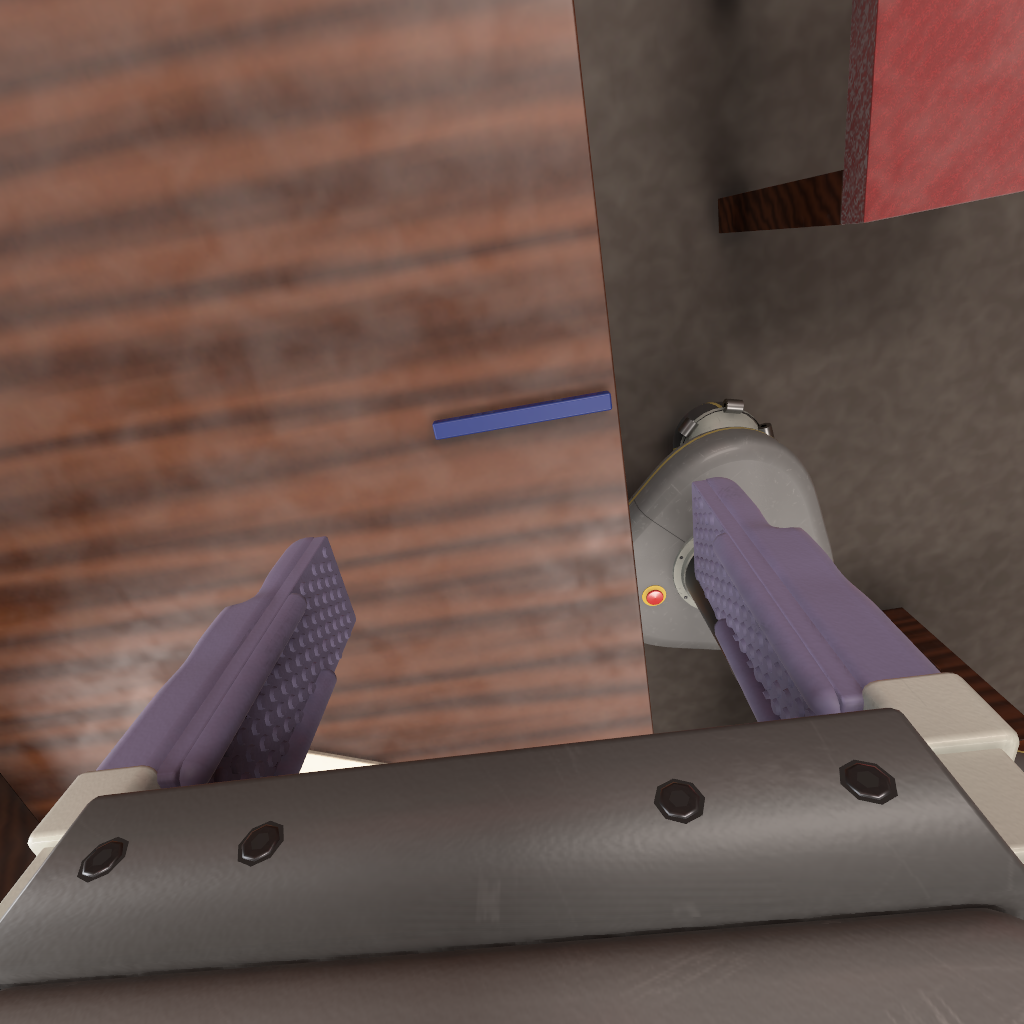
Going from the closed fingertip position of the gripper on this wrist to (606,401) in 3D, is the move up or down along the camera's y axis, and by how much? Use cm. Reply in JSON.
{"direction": "up", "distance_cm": 9.6}

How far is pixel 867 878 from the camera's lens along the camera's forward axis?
4.7 cm

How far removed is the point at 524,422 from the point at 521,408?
0.011 m

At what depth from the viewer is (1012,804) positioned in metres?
0.060

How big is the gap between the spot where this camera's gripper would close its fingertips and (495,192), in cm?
32.6

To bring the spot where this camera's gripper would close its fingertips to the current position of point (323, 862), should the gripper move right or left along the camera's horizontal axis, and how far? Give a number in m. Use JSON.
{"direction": "left", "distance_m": 0.019}

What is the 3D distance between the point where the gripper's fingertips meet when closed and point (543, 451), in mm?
318

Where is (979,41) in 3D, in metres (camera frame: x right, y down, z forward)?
(0.485, -0.488, 0.593)

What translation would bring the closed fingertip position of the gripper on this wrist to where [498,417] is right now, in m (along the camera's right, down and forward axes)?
(-0.011, -0.084, 0.288)

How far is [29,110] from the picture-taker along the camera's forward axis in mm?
362

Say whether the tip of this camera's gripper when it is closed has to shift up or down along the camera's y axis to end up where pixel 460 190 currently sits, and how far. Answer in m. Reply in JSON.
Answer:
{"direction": "up", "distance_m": 0.229}

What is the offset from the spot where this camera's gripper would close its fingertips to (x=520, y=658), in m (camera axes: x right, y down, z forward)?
(0.008, 0.130, 0.399)

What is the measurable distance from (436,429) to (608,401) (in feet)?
0.441

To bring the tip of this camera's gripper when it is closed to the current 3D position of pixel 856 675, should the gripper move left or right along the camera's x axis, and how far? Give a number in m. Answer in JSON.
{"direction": "right", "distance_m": 0.047}

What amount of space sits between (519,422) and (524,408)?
12mm

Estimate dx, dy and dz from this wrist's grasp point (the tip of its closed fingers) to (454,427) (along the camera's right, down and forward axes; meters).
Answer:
(-0.045, -0.077, 0.291)

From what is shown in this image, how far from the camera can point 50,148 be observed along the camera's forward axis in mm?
371

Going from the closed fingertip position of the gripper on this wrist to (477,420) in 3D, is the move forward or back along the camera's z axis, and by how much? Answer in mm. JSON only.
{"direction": "forward", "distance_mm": 289}

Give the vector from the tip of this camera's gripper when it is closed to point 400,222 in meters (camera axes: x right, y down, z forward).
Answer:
(-0.077, -0.211, 0.240)

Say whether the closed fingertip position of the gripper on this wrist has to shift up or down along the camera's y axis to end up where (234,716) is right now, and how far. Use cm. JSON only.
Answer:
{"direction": "down", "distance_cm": 2.3}
